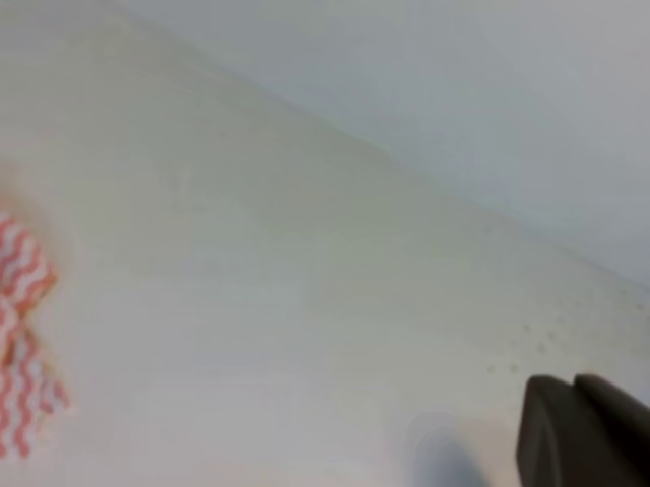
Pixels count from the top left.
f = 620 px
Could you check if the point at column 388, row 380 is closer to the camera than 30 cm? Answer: Nope.
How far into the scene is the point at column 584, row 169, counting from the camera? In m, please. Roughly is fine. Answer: 0.65 m.
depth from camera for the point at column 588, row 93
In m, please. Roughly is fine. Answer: 0.57 m.
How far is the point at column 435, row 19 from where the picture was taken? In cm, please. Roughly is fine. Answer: 53 cm.
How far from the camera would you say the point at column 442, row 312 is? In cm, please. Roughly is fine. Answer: 61 cm.
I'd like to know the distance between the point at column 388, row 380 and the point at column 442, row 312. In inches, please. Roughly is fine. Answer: 4 in.
